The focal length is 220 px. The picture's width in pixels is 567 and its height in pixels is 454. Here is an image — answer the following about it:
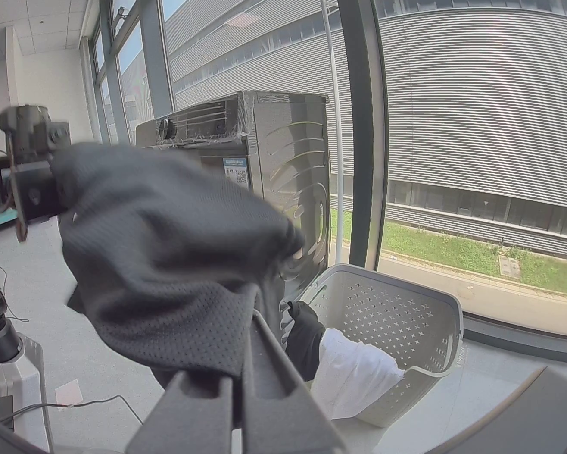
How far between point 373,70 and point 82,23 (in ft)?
14.496

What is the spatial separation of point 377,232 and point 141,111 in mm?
2430

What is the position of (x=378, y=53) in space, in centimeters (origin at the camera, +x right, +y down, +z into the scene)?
(33.9, -54.3, 59.2)

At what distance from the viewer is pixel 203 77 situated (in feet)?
3.829

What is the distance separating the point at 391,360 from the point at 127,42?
322.5 cm

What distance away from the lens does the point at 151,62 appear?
4.025 feet

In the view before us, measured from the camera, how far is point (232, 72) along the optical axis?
1023mm

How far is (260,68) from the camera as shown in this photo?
91.6 cm

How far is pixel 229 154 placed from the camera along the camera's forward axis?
44.8 cm

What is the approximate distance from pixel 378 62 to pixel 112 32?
10.914 ft

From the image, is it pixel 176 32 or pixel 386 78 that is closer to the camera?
pixel 386 78

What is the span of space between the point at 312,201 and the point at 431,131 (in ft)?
1.496

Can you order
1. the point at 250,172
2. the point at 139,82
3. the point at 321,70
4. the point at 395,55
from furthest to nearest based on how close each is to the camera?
the point at 139,82 > the point at 321,70 > the point at 395,55 > the point at 250,172

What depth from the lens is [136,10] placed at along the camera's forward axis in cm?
121.2

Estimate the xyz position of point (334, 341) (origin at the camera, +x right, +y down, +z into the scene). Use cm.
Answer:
(12.1, 25.6, 49.2)

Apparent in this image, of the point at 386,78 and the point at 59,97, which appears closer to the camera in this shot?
the point at 386,78

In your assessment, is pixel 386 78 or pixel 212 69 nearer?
pixel 386 78

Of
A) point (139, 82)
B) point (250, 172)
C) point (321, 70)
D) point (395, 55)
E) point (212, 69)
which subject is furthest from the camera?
point (139, 82)

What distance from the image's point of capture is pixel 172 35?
1164mm

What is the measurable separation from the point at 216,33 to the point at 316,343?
1.506m

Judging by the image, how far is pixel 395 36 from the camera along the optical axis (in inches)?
21.60

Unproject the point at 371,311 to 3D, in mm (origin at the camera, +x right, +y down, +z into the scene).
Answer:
(287, 271, 711)

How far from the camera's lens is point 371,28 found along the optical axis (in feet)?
1.756
